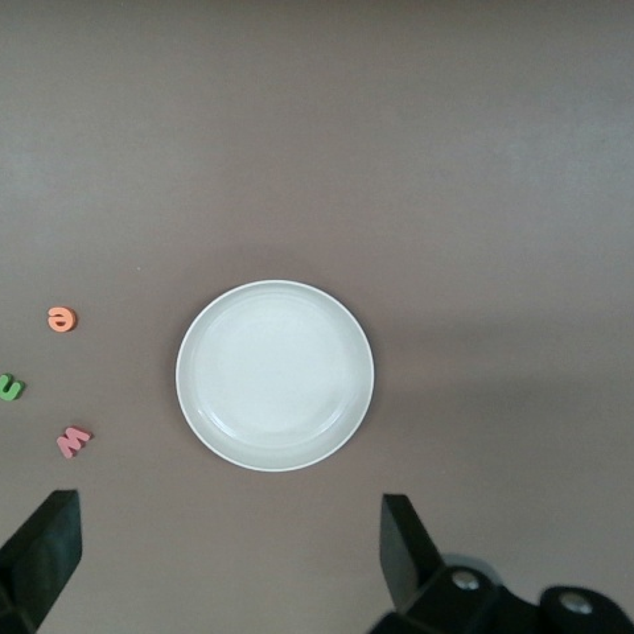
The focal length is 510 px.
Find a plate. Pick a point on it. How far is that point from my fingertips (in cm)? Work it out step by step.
Where the fingertips would meet: at (235, 505), depth ≈ 16.4 cm
Plate: at (275, 362), depth ≈ 52.8 cm
Ahead = object depth - fingertip depth = 52.8 - 16.4 = 36.4 cm
Right of the fingertips ≈ 1.8 cm
Down from the fingertips ≈ -1.5 cm
Straight-line distance = √(ahead² + right² + down²) = √(36.4² + 1.8² + (-1.5)²) = 36.5 cm
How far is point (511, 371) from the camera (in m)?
0.537
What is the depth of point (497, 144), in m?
0.501
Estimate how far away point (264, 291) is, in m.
0.509
